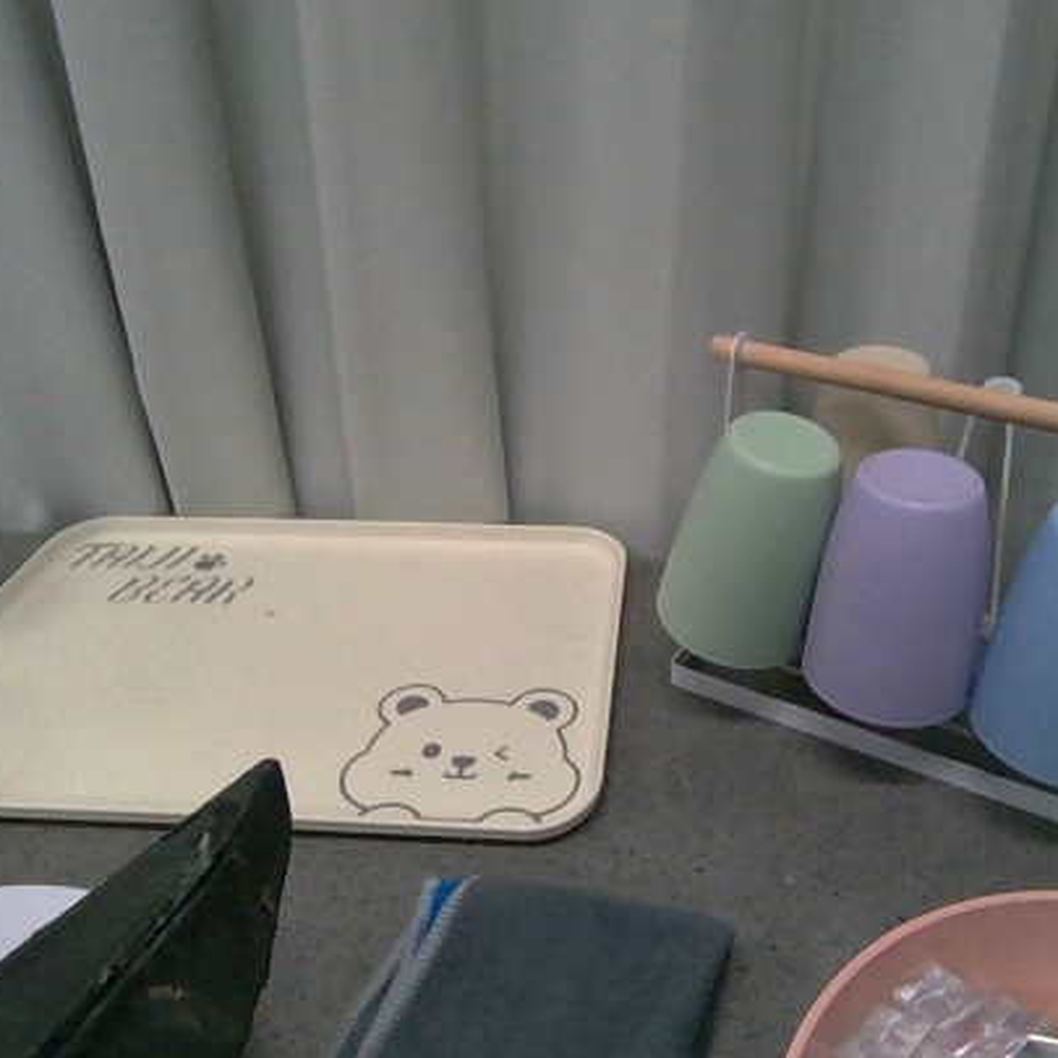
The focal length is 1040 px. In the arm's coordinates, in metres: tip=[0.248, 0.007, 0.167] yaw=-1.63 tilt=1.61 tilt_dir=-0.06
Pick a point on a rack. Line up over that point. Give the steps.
Rack: pixel (988, 395)
Going straight down, the gripper lands: below the picture
Offset right in the picture ≈ 0.166 m
Offset up in the picture ≈ 0.393 m
Picture right, in the arm's axes = (cos(yaw), sin(yaw)) = (cos(-1.63), sin(-1.63)) = (-0.059, -0.998)
Picture up, in the arm's axes = (-sin(yaw), cos(yaw)) = (0.998, -0.059)
Move = offset right × picture right + offset up × picture up = 0.166 × (-0.059, -0.998) + 0.393 × (0.998, -0.059) = (0.382, -0.189) m
Goal = tip + move = (0.248, 0.007) + (0.382, -0.189) = (0.630, -0.182) m
Distance to move = √(0.382² + (-0.189)²) = 0.426 m
Lined up before the move (within 0.02 m)? 0.426 ≥ 0.02, so no
